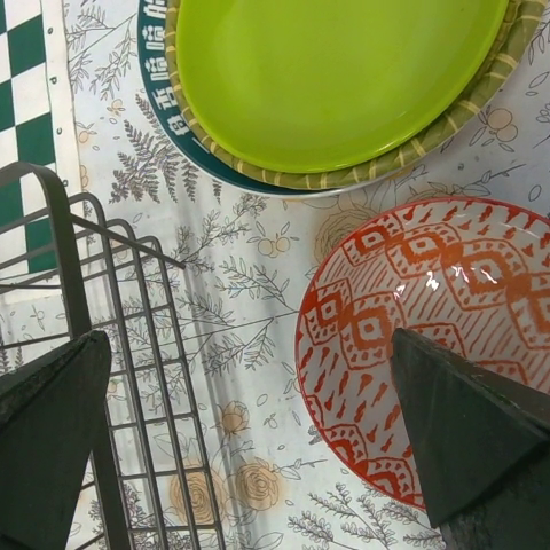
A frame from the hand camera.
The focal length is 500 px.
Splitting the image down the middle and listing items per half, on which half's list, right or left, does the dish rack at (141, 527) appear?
Left.

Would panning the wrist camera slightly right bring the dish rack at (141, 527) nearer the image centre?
No.

